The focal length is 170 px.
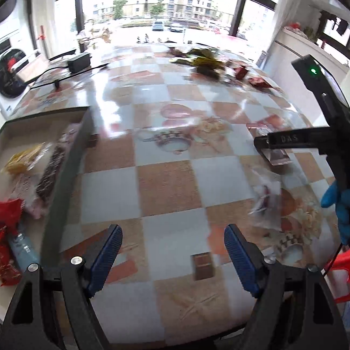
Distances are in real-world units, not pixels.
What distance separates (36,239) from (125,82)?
31.2 cm

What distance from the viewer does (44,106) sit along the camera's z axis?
244 mm

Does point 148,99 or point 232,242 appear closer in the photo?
point 232,242

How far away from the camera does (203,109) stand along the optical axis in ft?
0.848

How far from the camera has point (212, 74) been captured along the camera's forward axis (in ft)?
1.085

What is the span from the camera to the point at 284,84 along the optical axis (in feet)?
4.377

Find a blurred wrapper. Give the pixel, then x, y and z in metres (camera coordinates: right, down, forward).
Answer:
[265,202], at (0.098, 0.028, 0.157)

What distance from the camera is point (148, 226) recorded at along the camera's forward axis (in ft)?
0.503

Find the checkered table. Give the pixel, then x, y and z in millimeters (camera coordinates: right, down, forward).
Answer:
(166, 188), at (-9, 15, 176)

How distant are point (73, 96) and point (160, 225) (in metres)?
0.302

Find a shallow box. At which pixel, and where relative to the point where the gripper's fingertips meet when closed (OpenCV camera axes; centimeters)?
[74, 161], offset (-11.0, -5.7, 3.2)

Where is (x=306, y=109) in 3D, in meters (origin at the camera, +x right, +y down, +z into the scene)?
(1.279, -0.663, 1.135)

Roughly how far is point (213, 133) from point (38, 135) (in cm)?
28.1

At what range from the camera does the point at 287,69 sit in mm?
1205

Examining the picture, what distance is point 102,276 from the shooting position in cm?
6.8

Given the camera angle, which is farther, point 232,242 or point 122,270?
point 122,270

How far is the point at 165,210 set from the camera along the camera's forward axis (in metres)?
0.164

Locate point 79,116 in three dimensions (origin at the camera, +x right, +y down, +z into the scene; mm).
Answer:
(-136, -85, 197)

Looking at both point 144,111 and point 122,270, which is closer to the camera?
point 122,270

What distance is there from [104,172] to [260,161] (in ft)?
0.675
